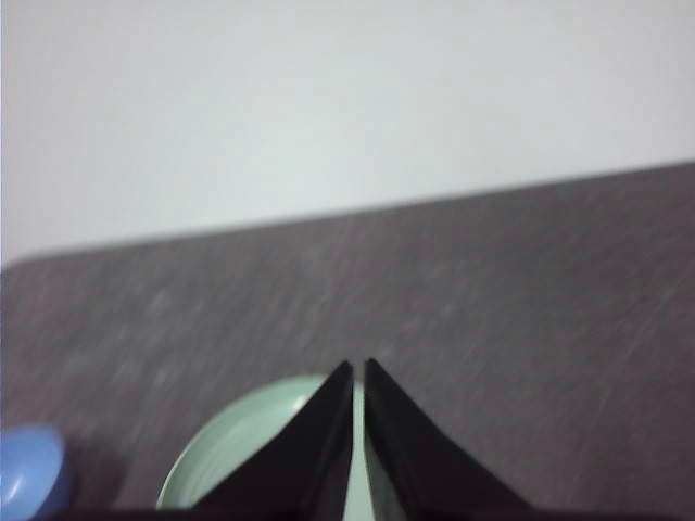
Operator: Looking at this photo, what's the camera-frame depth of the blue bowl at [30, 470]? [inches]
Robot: 17.5 in
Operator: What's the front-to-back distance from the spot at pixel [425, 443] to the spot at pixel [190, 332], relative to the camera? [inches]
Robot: 20.8 in
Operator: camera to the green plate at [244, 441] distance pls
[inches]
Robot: 17.4 in
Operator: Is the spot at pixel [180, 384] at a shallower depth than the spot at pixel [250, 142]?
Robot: Yes
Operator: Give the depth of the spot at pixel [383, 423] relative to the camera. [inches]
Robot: 3.5 in
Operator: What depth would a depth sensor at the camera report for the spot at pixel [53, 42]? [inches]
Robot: 27.9 in
